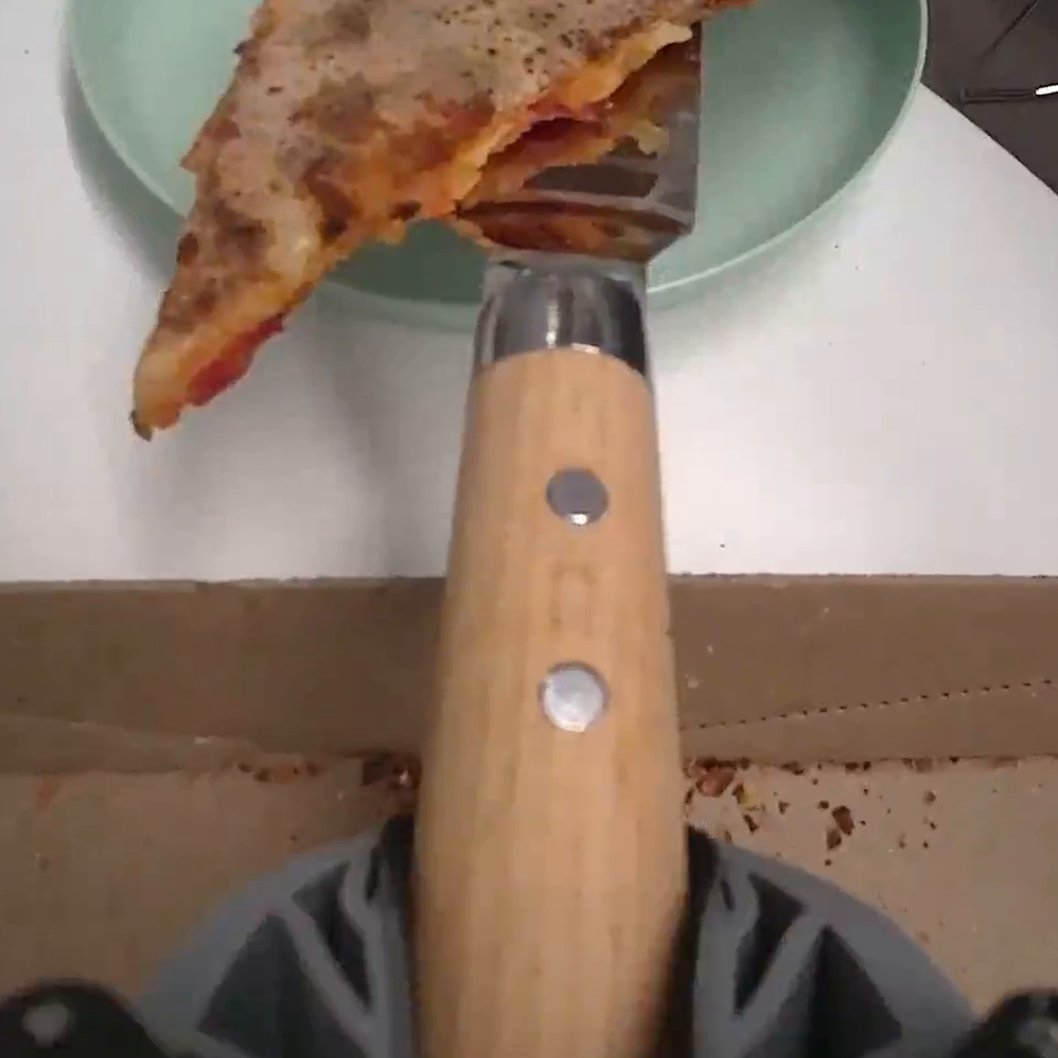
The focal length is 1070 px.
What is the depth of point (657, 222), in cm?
15.2
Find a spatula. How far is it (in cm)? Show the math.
Pixel: (549, 806)
Opposite edges: (438, 671), (674, 676)
Span in the image = √((674 − 438)² + (676 − 671)²) = 236 px
Physical span ≈ 2.5 cm
Depth = focal length × physical span / span in the image = 1070 × 2.5 / 236 = 11.3 cm
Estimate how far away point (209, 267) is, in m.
0.153
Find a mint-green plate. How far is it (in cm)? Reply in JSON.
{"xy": [813, 62], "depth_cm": 23.5}
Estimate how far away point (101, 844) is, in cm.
16.8
